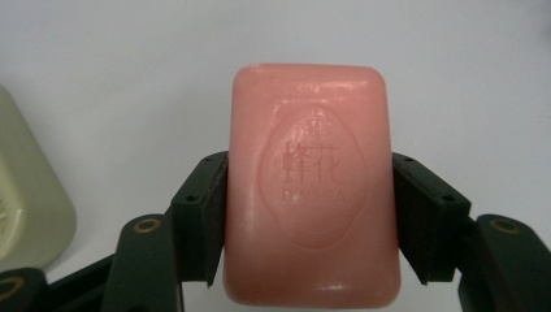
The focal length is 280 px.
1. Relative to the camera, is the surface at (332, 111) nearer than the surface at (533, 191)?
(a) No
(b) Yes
b
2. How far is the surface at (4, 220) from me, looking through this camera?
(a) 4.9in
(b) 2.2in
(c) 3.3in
a
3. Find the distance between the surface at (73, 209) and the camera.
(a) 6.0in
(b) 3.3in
a
